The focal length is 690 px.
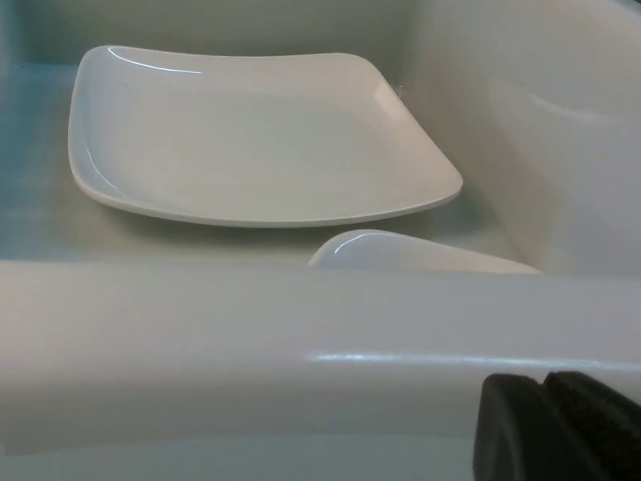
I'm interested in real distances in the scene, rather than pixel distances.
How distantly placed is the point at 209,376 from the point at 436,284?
49 mm

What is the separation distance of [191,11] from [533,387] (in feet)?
1.686

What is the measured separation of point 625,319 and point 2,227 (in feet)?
1.077

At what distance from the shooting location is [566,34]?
39.6 cm

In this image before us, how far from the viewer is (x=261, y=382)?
4.55 inches

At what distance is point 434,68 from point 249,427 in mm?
487

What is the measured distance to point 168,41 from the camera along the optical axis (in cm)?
57.0

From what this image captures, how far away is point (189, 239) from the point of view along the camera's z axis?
0.388 metres

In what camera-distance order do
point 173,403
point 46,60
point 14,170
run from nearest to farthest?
point 173,403
point 14,170
point 46,60

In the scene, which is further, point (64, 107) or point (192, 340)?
point (64, 107)

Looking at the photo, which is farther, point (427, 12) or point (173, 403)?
point (427, 12)

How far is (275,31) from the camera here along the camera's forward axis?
1.890ft

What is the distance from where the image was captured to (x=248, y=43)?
0.579 m

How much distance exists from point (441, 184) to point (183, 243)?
19.0cm

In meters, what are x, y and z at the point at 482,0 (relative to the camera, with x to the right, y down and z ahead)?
(0.111, -0.165, 0.491)

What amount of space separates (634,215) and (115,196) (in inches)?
10.51

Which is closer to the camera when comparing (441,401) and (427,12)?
(441,401)

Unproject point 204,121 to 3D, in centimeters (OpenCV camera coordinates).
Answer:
(-8.6, -8.8, 51.1)

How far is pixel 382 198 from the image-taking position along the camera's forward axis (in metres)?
0.456

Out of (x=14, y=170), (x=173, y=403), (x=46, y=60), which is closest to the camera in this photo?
(x=173, y=403)

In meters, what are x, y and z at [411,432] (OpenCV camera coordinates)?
(0.016, 0.035, 0.127)

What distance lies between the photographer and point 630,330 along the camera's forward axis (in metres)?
0.135

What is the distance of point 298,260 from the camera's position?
15.30 inches
